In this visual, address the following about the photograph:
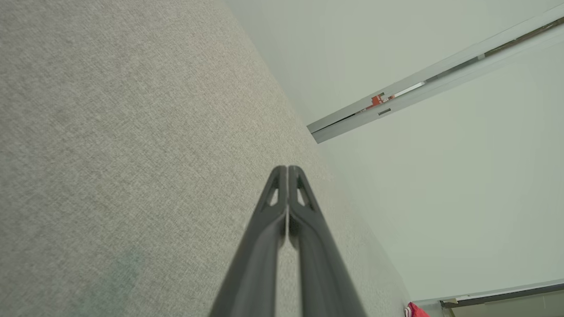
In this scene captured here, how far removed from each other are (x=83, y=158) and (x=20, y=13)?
92 mm

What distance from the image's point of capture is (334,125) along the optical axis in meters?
0.781

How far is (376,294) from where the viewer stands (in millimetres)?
423

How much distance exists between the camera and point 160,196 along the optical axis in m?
0.166

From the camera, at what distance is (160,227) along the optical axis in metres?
0.159

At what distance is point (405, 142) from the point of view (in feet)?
2.503

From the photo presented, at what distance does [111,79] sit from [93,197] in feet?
0.268

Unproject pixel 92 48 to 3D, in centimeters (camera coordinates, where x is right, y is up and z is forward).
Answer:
(-12.7, 7.4, 16.2)

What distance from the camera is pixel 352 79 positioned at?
2.277 ft

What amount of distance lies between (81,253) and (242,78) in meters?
0.248

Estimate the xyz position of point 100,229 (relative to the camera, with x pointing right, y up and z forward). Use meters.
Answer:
(-0.099, -0.039, 0.133)

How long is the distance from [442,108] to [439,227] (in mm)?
474

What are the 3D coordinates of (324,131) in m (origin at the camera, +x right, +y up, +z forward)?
(0.135, 0.088, 0.801)

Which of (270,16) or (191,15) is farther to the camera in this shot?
(270,16)

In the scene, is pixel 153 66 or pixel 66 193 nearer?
pixel 66 193

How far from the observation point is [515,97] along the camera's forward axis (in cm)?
63.4

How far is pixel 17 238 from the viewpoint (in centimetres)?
10.5

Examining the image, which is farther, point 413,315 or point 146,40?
point 413,315

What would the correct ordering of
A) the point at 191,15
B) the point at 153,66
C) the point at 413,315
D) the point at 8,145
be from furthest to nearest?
the point at 413,315
the point at 191,15
the point at 153,66
the point at 8,145

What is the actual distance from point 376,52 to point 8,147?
70.5 cm

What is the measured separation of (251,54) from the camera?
1.225 feet

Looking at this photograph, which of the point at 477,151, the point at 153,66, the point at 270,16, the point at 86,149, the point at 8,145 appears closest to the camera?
the point at 8,145

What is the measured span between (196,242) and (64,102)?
118mm
